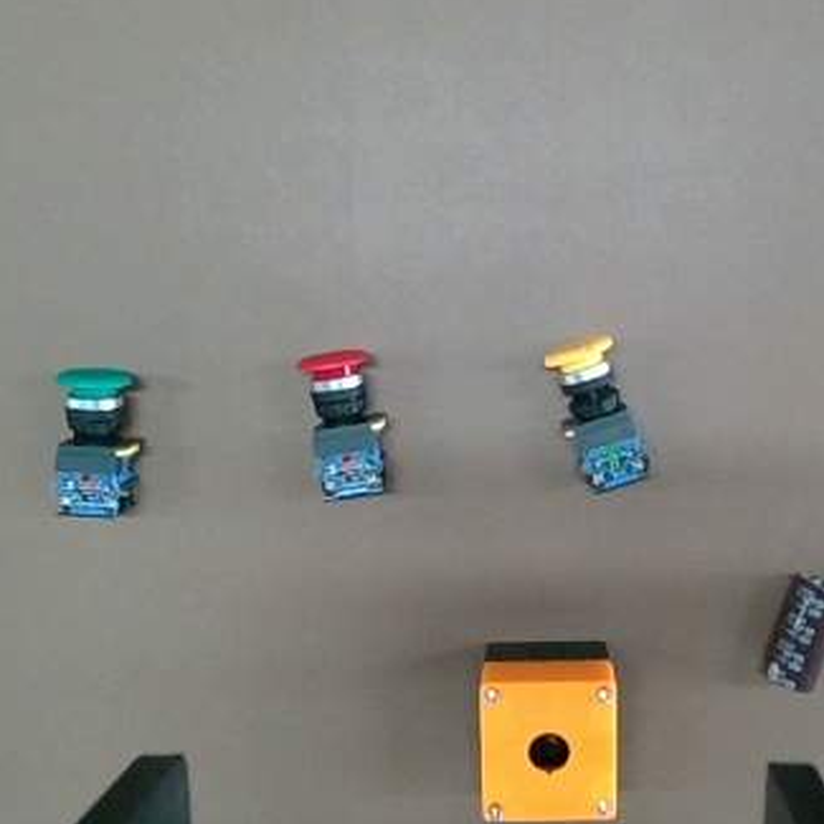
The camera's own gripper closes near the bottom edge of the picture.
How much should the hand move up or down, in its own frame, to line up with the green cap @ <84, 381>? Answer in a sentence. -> In the end effector frame, the vertical misalignment between the approach axis and the green cap @ <84, 381> is 4.4 cm up.
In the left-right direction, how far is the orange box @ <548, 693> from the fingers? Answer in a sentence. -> The left/right displacement of the orange box @ <548, 693> relative to the tool tip is 1.3 cm to the right.
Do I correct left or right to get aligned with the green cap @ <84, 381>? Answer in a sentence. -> For alignment with the green cap @ <84, 381>, the direction of travel is left.
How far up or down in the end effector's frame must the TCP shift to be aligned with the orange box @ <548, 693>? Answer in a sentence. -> The gripper's vertical error to the orange box @ <548, 693>, expressed in its own frame, is 11.8 cm down.
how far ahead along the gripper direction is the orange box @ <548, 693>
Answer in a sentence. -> Projected onto the approach axis, the distance from the fingertips to the orange box @ <548, 693> comes to 33.8 cm.
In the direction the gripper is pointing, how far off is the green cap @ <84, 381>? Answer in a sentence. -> Projected onto the approach axis, the distance from the fingertips to the green cap @ <84, 381> comes to 36.8 cm.
